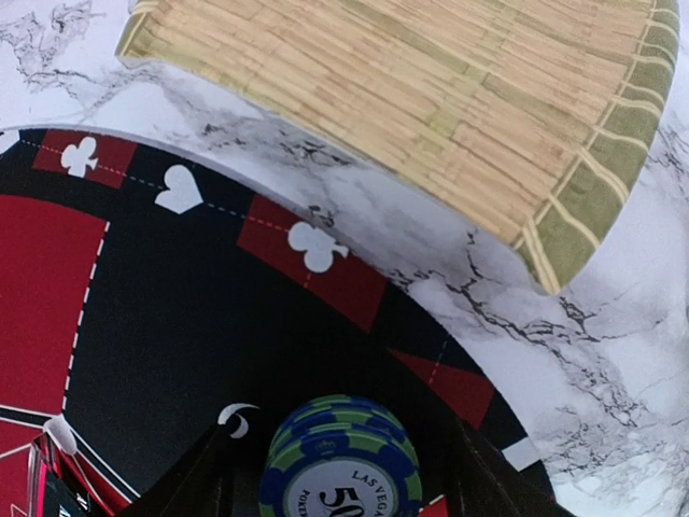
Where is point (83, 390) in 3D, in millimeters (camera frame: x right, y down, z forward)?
(-80, 42, 94)

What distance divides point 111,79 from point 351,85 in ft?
0.289

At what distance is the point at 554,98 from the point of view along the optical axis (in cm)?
8.5

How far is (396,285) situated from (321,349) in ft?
0.088

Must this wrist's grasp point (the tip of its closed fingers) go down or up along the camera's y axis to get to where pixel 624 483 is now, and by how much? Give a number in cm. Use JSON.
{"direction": "down", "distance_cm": 4.3}

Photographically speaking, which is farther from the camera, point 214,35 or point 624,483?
point 624,483

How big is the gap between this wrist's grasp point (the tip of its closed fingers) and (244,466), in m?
0.029

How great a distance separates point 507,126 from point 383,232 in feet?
0.146

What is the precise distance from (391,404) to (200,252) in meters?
0.068

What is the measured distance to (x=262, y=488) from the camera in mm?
75

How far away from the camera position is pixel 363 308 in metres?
0.100

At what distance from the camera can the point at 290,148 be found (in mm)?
105

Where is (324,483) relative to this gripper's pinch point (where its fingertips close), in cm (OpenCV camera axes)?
(-0.4, 0.1, -1.8)

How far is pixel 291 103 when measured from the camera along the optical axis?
0.080 m

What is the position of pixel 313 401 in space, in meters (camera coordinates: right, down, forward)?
(-0.006, 0.039, 0.094)

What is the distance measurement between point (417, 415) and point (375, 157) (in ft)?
0.233

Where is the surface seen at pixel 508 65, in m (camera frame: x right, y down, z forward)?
(0.050, -0.055, 0.090)

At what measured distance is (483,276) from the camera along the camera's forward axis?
105 millimetres

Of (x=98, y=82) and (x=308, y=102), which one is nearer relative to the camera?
(x=308, y=102)

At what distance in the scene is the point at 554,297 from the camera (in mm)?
105

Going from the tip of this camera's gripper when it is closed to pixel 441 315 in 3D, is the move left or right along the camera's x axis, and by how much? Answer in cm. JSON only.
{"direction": "right", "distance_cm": 2.9}

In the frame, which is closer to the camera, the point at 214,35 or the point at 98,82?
the point at 214,35

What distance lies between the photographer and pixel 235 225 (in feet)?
0.328

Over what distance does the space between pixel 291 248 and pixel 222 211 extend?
0.072ft

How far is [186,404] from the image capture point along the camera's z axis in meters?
0.095
